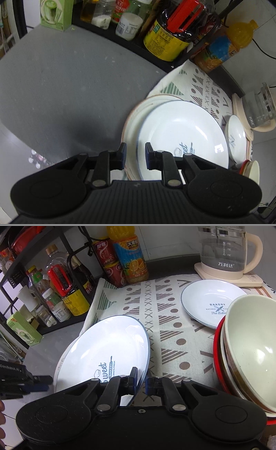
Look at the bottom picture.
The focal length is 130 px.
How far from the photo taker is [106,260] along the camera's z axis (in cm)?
36.3

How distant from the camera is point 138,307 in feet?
1.088

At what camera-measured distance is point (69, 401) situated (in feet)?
0.183

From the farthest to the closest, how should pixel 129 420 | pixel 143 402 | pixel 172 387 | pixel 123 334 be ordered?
pixel 123 334
pixel 143 402
pixel 172 387
pixel 129 420

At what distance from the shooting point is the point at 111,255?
14.04 inches

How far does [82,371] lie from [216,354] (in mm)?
206

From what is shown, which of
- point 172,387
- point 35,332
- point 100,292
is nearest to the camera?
point 172,387

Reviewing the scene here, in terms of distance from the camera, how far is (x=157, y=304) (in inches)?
12.70

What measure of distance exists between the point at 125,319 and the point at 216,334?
0.140 meters

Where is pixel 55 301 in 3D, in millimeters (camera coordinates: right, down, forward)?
(-293, -132, 355)

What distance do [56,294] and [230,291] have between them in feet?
1.717

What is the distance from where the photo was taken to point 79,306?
0.335m

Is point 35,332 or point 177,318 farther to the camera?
point 35,332

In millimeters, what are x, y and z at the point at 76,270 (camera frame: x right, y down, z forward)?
(-182, -197, 293)

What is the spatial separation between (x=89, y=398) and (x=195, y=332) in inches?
8.89

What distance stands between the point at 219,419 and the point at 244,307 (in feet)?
0.508

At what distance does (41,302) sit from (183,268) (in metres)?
0.551

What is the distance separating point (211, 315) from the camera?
0.248 meters

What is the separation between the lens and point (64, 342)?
353mm

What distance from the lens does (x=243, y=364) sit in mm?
151

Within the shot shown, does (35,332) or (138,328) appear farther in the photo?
(35,332)

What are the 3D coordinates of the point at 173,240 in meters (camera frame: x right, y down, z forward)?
(0.118, -0.365, 0.353)

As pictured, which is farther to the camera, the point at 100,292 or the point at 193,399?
the point at 100,292
